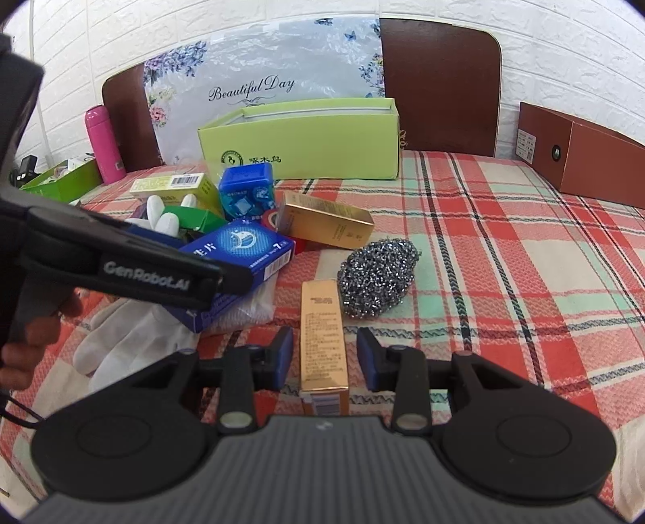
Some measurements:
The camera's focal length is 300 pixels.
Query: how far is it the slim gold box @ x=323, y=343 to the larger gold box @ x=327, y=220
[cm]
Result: 12.1 cm.
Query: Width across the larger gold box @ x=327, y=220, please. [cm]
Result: 3.7 cm.
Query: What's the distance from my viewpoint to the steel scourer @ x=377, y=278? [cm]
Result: 18.9 cm.
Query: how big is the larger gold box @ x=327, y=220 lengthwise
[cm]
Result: 8.4 cm.
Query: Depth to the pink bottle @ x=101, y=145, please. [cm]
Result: 50.5 cm.
